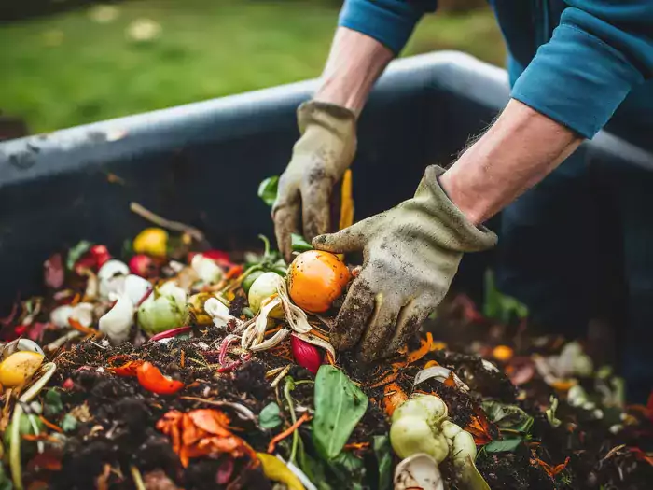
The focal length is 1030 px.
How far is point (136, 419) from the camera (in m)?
0.929
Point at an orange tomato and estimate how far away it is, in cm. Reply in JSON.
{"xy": [316, 280], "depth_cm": 103.2}
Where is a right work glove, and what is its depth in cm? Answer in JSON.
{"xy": [313, 172], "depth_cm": 121.9}
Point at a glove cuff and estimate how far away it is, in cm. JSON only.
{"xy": [451, 217], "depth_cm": 102.7}
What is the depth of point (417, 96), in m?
1.500
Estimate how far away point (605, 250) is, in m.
1.366
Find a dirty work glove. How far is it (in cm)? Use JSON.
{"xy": [402, 268], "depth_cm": 102.9}
